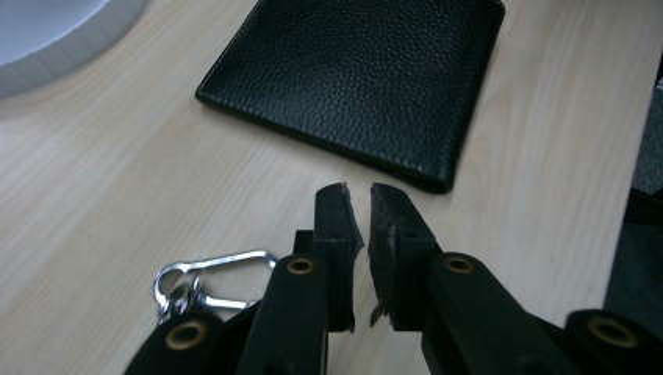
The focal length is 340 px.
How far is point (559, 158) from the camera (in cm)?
14.5
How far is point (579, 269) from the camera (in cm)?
12.9
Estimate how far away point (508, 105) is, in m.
0.155
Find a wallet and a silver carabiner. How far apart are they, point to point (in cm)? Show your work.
Wallet: at (352, 74), depth ≈ 14.8 cm
Silver carabiner: at (186, 299), depth ≈ 12.0 cm
Difference in the image plane ≈ 10.8 cm
Depth difference = 14.8 − 12.0 = 2.8 cm
Total distance = √(difference in the image plane² + depth difference²) = √(10.8² + 2.8²) = 11.2 cm
